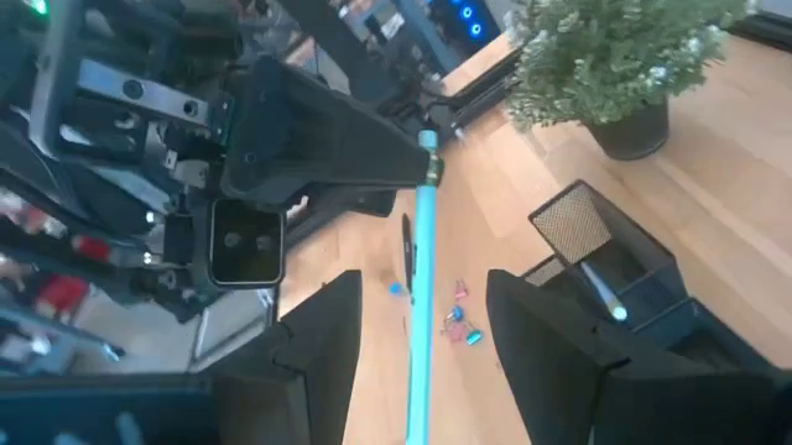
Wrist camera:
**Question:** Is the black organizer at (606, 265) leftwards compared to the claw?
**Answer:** No

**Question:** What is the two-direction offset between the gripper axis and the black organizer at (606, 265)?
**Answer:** You'd move 18.4 centimeters to the right and 10.9 centimeters down.

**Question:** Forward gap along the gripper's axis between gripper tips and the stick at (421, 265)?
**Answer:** Roughly 2.9 centimeters ahead of the tips.

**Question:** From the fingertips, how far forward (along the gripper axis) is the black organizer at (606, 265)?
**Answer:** About 23.2 centimeters.

